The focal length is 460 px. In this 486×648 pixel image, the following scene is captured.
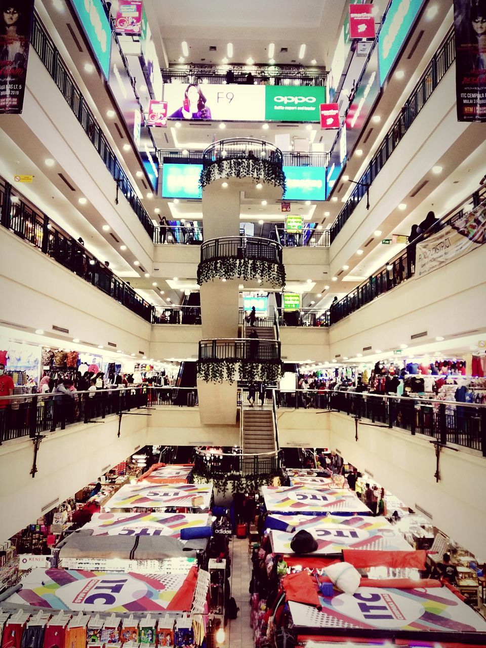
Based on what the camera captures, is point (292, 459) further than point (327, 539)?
Yes

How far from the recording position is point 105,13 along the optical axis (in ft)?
47.4

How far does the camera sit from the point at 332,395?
19297 millimetres

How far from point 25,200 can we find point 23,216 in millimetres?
378

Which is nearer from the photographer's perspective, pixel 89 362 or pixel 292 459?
pixel 89 362

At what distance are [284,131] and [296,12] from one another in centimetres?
586

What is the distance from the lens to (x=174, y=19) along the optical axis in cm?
2536

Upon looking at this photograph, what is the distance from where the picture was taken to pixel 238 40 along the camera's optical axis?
2647cm

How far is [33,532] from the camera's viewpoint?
1409 cm

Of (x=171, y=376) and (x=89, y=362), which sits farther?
(x=171, y=376)

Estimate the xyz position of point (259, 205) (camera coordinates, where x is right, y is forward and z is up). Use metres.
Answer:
(0.84, 23.84, 6.06)

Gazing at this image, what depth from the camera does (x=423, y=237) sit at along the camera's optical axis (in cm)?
1157

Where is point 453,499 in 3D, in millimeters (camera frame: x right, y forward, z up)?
(3852, 8492, -3214)

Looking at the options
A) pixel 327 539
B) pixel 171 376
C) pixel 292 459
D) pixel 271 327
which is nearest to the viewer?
pixel 327 539

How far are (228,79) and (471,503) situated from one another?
25.8 m

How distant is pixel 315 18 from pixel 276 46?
2.69m

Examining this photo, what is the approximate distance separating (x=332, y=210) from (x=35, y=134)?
1665 centimetres

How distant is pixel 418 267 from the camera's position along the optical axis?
12.0 m

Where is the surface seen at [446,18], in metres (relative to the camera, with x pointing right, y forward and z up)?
(5.07, 11.57, 7.60)

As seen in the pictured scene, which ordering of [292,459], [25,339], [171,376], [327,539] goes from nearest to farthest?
[327,539] → [25,339] → [292,459] → [171,376]

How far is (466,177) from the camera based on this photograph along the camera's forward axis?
12.5m

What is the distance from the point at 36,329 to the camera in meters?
11.1

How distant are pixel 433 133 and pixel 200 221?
54.7ft
